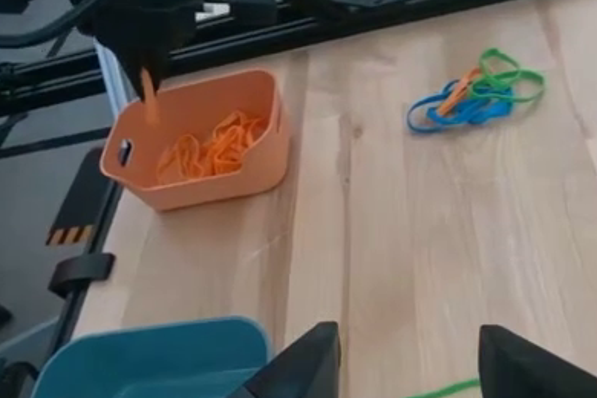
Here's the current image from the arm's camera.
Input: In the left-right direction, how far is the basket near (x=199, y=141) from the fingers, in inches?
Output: left by 6.6
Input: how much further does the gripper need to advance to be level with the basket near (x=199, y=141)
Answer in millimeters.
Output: 386
